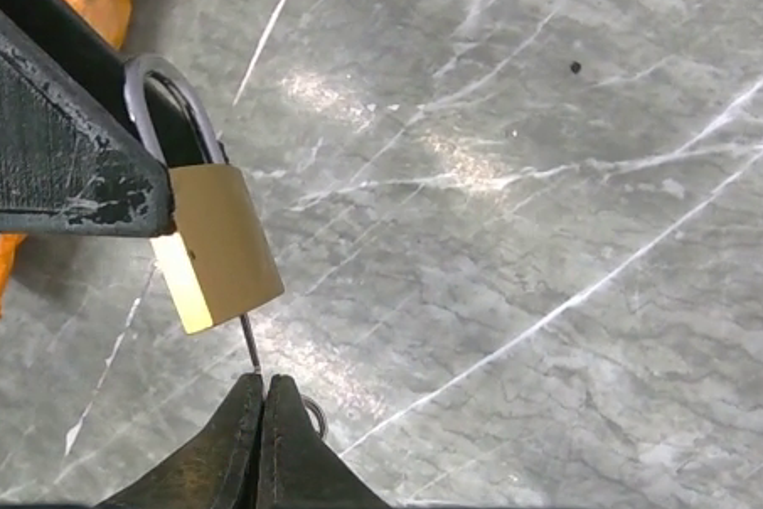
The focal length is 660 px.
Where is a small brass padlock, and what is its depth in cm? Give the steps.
Location: (219, 268)
Endpoints: (181, 167), (236, 316)
Size in pixels = sqrt((236 - 181)^2 + (316 - 167)^2) = 159 px
True size ≈ 3.2 cm
Distance = focal length * true size / size in pixels = 660 * 3.2 / 159 = 13.3 cm
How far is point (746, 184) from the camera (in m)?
0.25
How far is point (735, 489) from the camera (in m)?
0.25
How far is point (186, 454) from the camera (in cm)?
9.7
